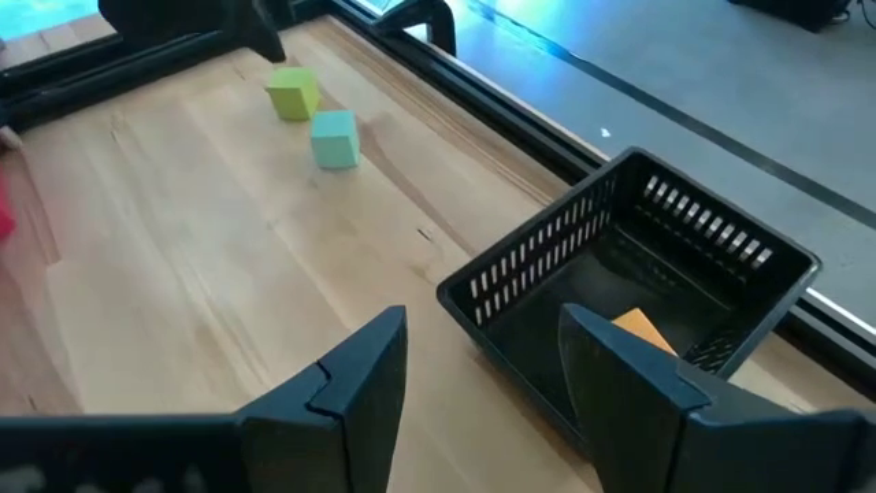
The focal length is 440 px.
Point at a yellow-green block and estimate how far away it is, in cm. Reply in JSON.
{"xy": [293, 89], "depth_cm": 36.0}
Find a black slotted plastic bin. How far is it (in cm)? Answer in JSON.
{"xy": [639, 244], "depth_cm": 28.8}
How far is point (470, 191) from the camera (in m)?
0.324
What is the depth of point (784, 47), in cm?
200.7
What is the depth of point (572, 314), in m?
0.097
